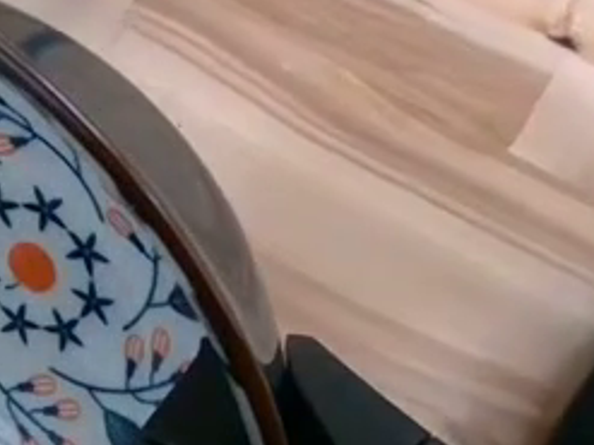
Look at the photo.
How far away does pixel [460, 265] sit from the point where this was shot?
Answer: 33.2 cm
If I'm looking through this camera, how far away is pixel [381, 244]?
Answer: 33.4 cm
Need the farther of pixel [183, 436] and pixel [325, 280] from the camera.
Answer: pixel [325, 280]
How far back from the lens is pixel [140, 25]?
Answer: 33.9 cm
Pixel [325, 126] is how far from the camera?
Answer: 33.4 cm
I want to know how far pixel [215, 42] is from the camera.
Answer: 33.7 cm
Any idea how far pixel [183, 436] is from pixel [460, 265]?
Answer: 27.0 cm
